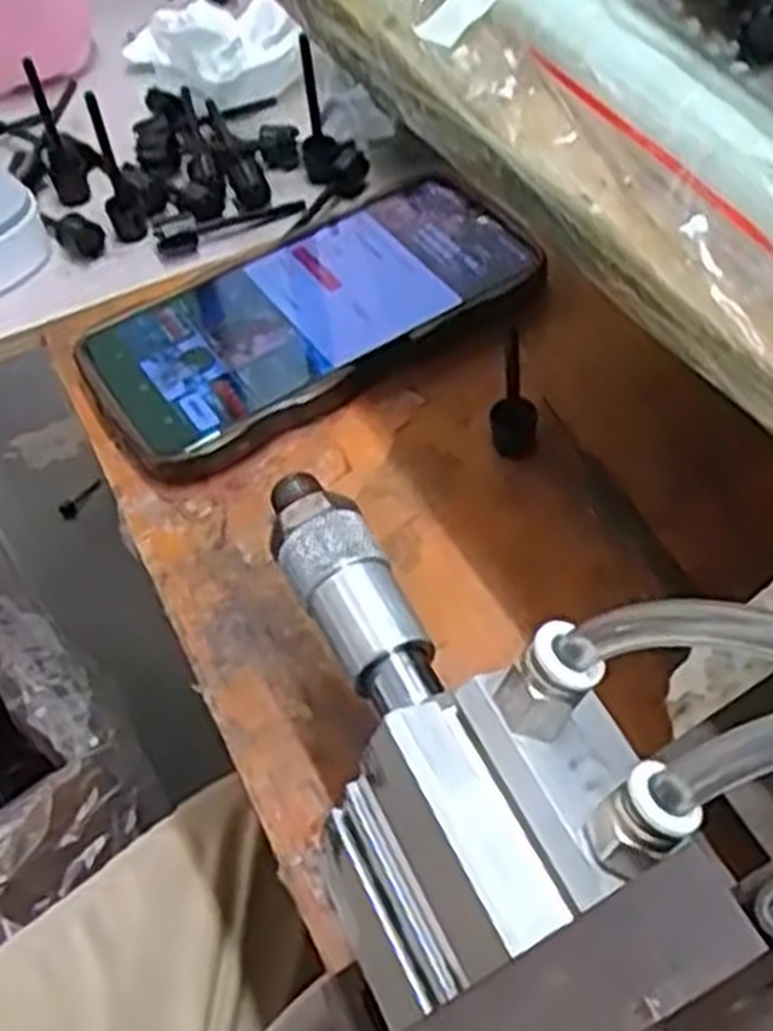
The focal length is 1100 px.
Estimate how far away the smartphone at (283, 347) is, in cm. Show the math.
Opposite edges: (110, 424), (515, 222)
Physical span parallel to the image plane ≈ 16.6 cm
Span in pixels = √((515 − 110)² + (424 − 222)²) = 453 px
Distance = focal length × physical span / span in pixels = 1100 × 16.6 / 453 = 40.3 cm
